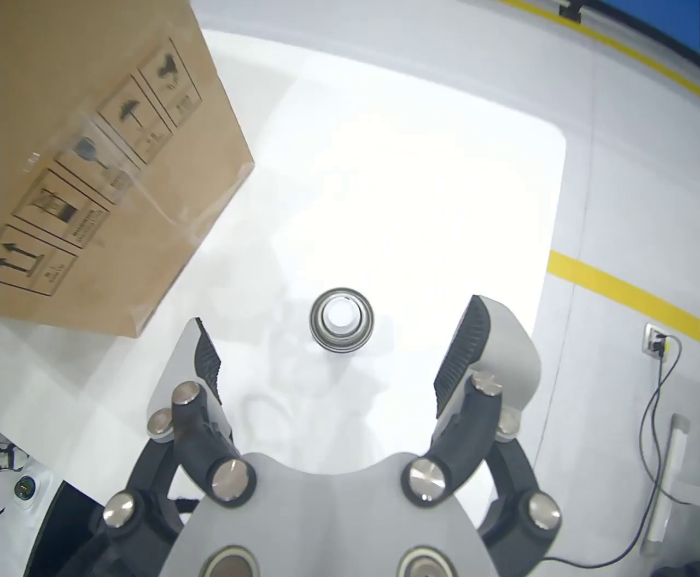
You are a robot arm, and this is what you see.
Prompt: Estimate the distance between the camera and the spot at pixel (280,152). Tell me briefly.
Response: Maybe 0.315 metres.

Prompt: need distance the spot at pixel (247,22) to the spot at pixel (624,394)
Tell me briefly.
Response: Best guess: 2.418 metres.

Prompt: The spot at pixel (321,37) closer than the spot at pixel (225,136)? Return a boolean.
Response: False

